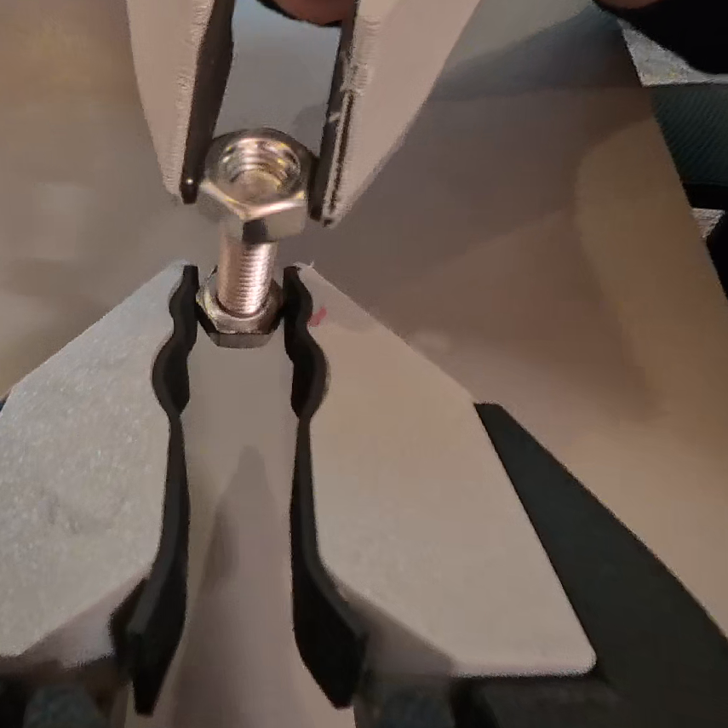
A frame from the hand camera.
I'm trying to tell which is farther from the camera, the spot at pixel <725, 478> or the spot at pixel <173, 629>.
the spot at pixel <725, 478>
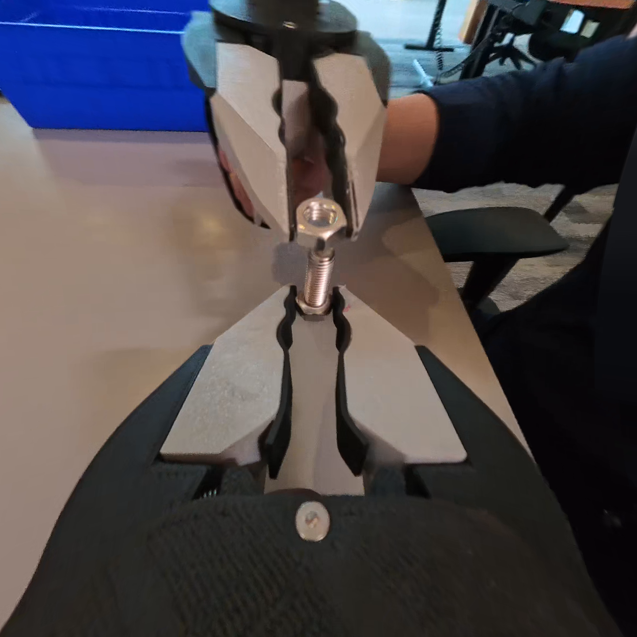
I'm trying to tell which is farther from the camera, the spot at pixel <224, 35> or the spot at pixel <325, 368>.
the spot at pixel <325, 368>
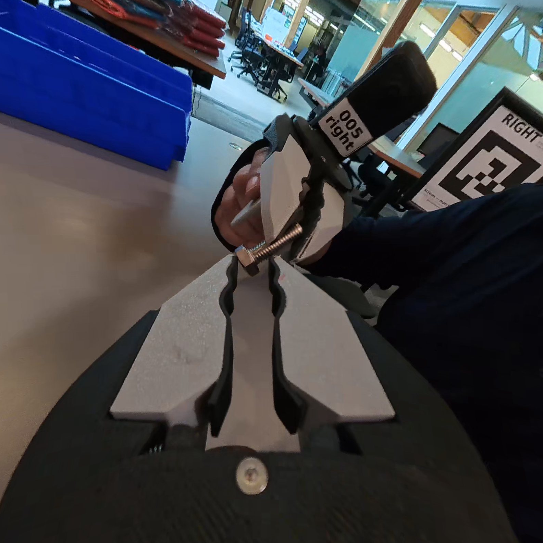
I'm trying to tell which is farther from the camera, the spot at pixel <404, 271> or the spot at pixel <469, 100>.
the spot at pixel <469, 100>
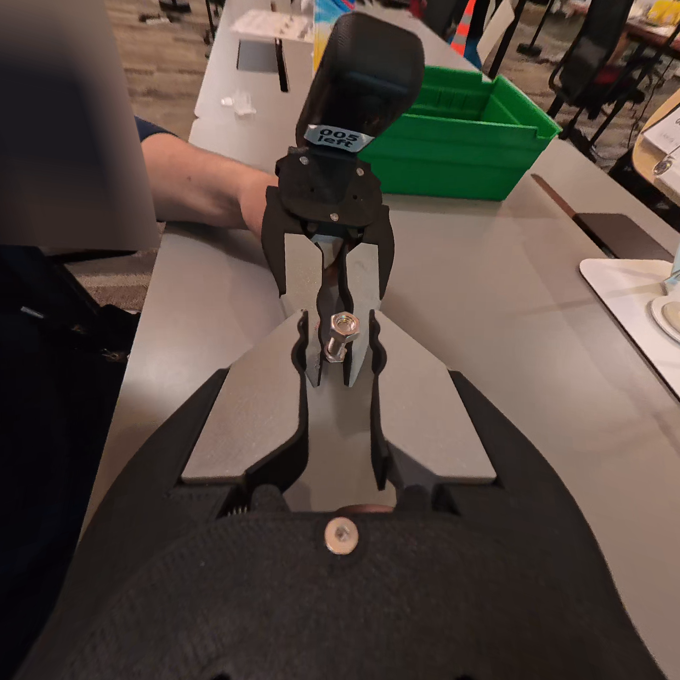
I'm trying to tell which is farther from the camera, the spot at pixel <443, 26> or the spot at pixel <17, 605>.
the spot at pixel <443, 26>
